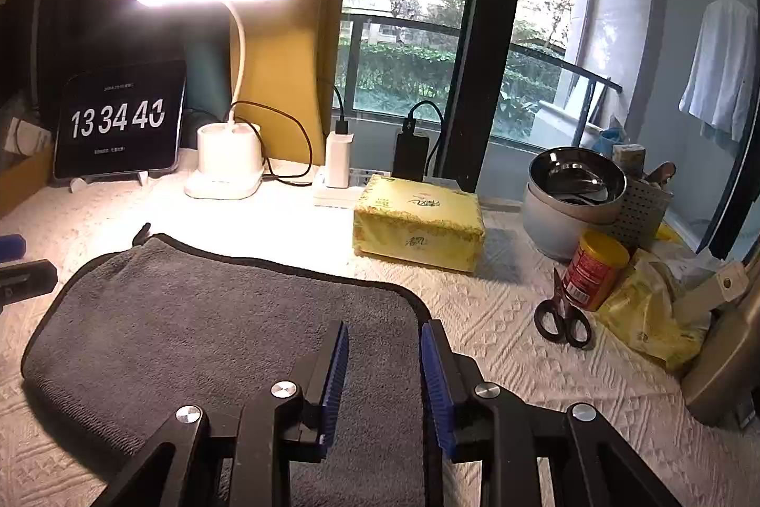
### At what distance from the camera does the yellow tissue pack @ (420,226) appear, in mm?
283 millimetres

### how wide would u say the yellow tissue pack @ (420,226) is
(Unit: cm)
11.9 centimetres

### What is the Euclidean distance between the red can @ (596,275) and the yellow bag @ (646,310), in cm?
6.3 centimetres

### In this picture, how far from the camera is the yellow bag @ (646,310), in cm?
21.8 centimetres

